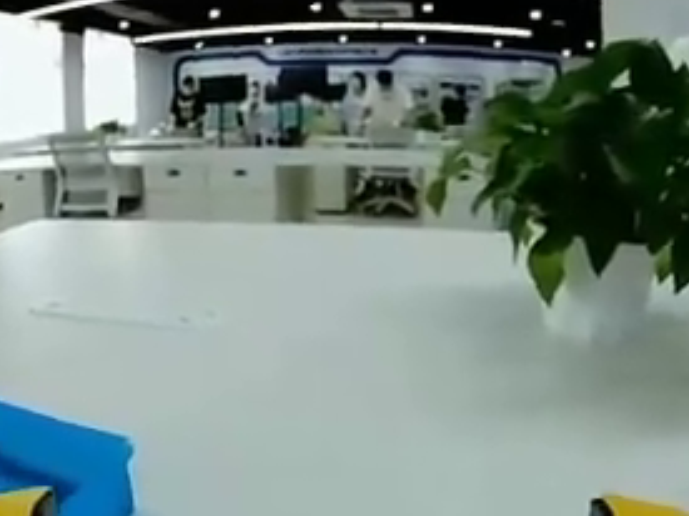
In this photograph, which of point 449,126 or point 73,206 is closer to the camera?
point 73,206

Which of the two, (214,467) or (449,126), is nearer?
(214,467)

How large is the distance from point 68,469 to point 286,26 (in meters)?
5.154

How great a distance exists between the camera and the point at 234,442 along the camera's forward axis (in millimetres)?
390

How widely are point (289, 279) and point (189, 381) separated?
0.338m

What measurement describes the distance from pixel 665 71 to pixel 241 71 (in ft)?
16.473

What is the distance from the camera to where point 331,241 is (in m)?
1.019

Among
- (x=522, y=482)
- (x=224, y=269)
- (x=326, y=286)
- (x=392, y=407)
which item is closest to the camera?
(x=522, y=482)

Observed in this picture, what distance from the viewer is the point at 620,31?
2888 mm

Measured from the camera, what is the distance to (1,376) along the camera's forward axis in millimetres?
448

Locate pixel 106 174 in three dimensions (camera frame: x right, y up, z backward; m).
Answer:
(-1.380, 0.485, -2.818)

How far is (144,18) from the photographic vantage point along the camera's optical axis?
4.750m

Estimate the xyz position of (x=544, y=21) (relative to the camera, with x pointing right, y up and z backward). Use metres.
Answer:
(2.064, 2.388, -4.707)

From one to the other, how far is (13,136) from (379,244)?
195.79 inches

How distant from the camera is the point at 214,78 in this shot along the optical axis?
493.0 centimetres

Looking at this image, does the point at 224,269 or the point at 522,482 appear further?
the point at 224,269

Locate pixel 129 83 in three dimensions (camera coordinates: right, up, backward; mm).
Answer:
(-2245, 1822, -4981)

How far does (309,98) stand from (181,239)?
4296 millimetres

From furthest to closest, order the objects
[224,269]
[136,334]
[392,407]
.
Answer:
[224,269]
[136,334]
[392,407]

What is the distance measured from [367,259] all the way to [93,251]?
518mm

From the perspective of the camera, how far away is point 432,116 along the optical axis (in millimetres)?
4958

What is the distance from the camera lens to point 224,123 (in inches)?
202.23

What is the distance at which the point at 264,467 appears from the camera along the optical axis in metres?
0.361
